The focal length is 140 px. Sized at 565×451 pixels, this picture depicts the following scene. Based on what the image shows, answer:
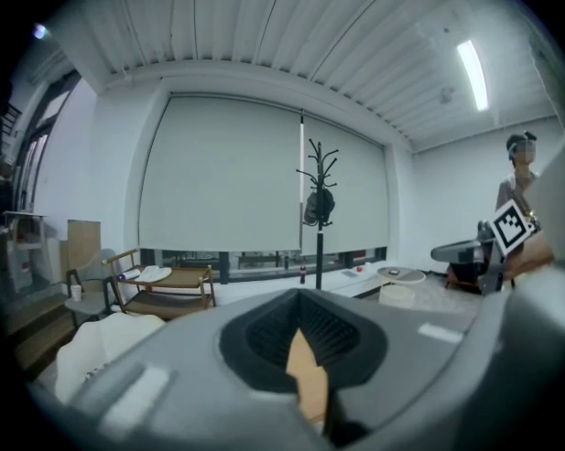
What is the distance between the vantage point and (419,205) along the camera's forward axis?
2118mm

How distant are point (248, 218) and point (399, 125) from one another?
3.051m

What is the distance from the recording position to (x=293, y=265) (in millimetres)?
1748

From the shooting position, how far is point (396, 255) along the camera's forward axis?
191.6 centimetres

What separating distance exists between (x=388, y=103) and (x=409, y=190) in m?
1.635

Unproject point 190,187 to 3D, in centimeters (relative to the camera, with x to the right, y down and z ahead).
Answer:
(-92.9, -37.2, 122.9)

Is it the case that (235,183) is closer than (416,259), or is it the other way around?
(235,183)

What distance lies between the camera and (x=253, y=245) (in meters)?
1.431

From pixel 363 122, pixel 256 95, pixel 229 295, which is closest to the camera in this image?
pixel 229 295

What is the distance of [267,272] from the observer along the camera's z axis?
164.6cm

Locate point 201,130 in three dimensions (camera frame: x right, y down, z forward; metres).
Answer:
(-0.903, -1.022, 1.220)

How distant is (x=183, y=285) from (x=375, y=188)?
2.631 metres

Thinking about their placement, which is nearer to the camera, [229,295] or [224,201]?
[229,295]

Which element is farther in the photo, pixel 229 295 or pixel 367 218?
pixel 367 218

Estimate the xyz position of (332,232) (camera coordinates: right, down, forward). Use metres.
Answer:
(0.641, 0.098, 1.693)

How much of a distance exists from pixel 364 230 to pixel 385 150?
1.677 metres

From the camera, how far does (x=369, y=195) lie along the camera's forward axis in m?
1.890

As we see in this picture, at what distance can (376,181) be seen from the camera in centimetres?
195.3

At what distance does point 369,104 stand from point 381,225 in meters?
1.990

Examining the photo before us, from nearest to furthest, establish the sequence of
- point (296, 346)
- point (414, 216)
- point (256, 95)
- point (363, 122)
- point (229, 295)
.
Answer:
1. point (296, 346)
2. point (229, 295)
3. point (256, 95)
4. point (363, 122)
5. point (414, 216)

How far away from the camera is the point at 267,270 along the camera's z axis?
1.658 m

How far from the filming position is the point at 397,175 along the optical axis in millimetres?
1867

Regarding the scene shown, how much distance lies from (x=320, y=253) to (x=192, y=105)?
2129mm
